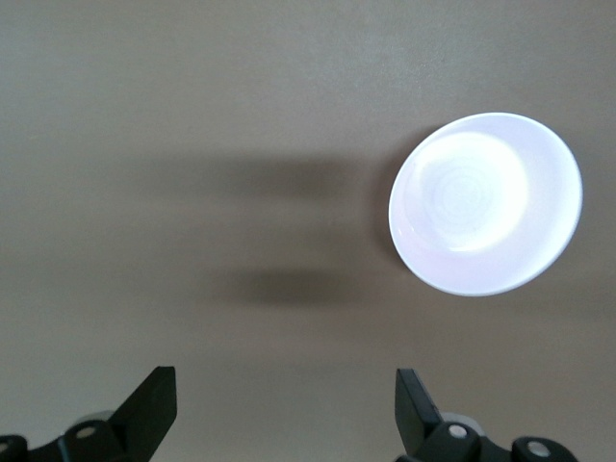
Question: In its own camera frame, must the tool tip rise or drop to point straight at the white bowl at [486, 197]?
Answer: To be aimed dead at the white bowl at [486, 197], I should move in my camera view up.

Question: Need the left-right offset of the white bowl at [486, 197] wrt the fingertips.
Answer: Taken left-right from the claw, the white bowl at [486, 197] is located 14.4 centimetres right.

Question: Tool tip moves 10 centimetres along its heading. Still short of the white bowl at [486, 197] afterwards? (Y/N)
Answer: Y

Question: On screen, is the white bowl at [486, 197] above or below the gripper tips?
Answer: The white bowl at [486, 197] appears above the gripper tips in the image.

